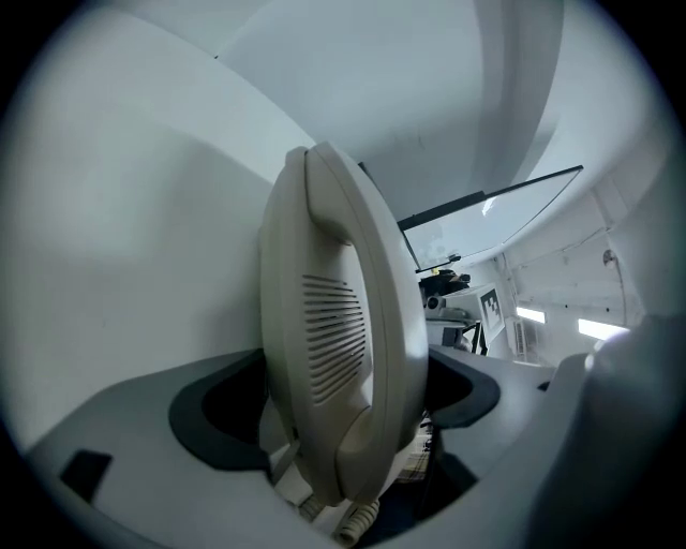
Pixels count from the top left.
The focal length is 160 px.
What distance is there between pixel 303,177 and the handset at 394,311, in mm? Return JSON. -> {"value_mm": 75}
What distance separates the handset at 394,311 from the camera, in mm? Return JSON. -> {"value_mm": 53}
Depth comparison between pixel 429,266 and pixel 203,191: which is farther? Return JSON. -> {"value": "pixel 429,266"}
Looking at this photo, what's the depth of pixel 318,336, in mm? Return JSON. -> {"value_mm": 68}
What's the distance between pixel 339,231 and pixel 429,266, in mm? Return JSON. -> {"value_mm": 1374}
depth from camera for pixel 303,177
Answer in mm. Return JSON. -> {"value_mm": 74}
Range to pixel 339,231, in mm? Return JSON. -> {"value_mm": 70}
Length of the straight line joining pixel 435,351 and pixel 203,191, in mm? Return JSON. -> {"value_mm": 177}
